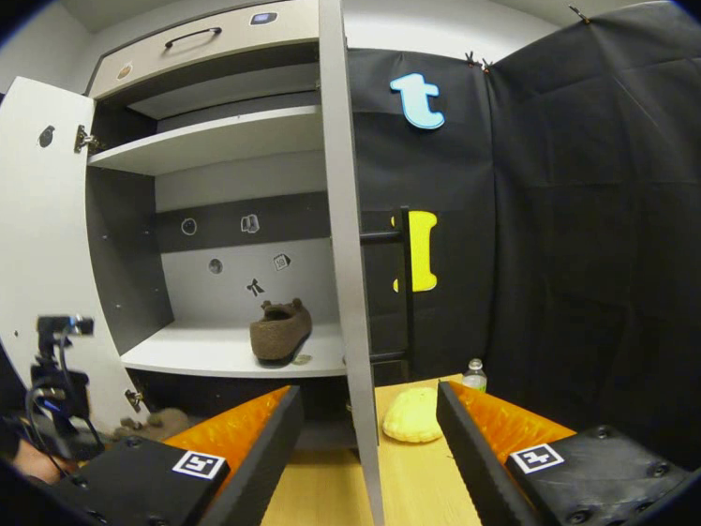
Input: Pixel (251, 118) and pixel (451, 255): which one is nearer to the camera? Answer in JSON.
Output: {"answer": "pixel (251, 118)"}
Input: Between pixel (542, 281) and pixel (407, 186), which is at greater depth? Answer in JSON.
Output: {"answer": "pixel (407, 186)"}
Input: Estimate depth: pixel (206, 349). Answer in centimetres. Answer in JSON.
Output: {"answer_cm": 54.3}
